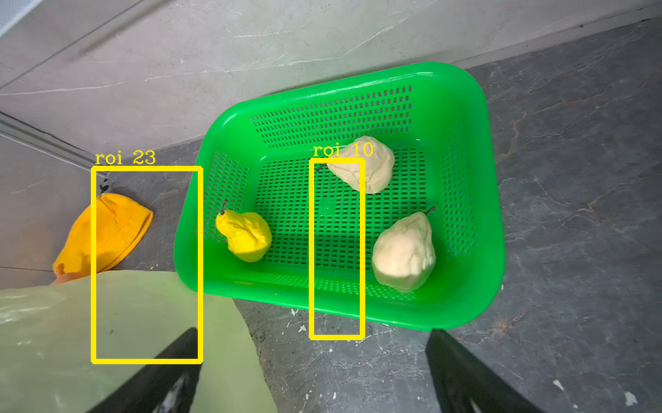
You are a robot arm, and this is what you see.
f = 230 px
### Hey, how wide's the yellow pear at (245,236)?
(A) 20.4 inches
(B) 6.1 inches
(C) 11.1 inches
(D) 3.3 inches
(D)

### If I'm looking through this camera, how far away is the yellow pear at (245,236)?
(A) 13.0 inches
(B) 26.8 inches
(A)

